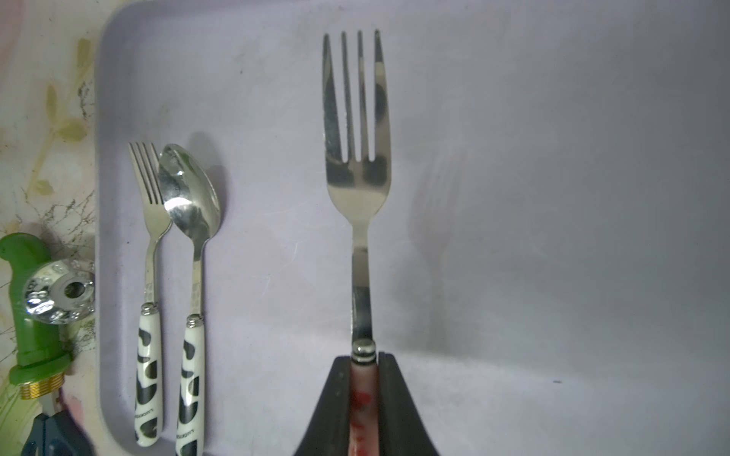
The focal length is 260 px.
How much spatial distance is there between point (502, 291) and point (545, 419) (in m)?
0.06

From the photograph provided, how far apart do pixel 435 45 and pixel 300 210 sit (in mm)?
105

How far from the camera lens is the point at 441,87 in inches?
4.93

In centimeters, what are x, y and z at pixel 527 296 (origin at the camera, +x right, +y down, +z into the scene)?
(7.8, 3.2, 12.1)

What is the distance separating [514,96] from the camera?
11.8 cm

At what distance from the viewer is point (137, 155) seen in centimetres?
15.9

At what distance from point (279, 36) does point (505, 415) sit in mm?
219

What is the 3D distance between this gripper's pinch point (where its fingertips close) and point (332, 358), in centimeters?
5.5

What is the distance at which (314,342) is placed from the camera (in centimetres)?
14.6

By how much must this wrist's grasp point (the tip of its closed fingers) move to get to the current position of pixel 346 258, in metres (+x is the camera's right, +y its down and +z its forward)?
(-0.009, -0.033, 0.044)

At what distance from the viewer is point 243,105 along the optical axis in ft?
0.49

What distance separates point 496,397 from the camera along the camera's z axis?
0.411 ft

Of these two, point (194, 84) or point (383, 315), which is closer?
point (383, 315)

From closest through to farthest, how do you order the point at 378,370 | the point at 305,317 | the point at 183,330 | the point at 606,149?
1. the point at 378,370
2. the point at 606,149
3. the point at 305,317
4. the point at 183,330

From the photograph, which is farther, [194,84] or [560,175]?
[194,84]

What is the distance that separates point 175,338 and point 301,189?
0.13m

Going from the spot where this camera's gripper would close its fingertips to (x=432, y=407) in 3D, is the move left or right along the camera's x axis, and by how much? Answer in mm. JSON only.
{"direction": "right", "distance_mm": 36}

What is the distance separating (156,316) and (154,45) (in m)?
0.16

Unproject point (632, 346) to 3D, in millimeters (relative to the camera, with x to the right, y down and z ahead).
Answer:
(119, 51, 112)

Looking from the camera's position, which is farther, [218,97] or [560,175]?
[218,97]

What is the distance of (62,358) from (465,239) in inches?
11.44

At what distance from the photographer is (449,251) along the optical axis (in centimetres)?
12.7

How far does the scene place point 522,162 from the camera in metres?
0.12

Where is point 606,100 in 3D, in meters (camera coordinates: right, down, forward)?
(0.106, -0.050, 0.110)

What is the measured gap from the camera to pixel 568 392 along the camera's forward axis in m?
0.12

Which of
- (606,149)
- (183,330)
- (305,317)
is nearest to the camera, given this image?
(606,149)

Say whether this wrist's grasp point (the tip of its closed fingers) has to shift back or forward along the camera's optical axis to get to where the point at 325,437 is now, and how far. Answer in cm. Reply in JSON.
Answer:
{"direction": "back", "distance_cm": 3.6}
